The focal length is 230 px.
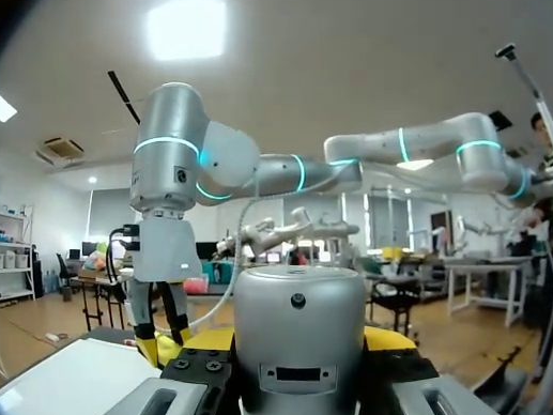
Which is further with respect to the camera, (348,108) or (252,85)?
(348,108)

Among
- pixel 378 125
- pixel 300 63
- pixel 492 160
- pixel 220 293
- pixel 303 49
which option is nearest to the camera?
pixel 492 160

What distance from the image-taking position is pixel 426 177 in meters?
3.93

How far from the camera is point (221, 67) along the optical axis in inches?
72.30

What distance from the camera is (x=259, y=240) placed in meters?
1.55

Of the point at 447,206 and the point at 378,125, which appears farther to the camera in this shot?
the point at 447,206

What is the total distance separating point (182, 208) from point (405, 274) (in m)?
2.20

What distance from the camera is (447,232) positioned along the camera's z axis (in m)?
4.37

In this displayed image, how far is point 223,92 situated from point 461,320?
3979 mm

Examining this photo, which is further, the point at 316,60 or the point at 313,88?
the point at 313,88

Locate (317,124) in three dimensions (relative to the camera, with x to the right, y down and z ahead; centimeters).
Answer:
(52.1, -113.1, 289.2)

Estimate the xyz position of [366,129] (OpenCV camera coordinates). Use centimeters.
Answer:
(122.9, -112.7, 289.6)

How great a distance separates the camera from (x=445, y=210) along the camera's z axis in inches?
177.72

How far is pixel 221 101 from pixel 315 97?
3.445 ft

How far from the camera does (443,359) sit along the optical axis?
1.18m

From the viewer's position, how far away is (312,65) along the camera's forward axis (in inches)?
71.92

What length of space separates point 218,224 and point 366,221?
3.42m

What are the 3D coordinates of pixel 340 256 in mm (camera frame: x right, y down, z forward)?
(610, 463, 2069)

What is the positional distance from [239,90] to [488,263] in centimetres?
380.6

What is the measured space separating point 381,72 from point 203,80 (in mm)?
1751

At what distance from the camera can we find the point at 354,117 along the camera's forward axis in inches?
103.78

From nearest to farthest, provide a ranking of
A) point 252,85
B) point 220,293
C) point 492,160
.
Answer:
point 492,160, point 220,293, point 252,85

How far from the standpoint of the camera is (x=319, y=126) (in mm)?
2947
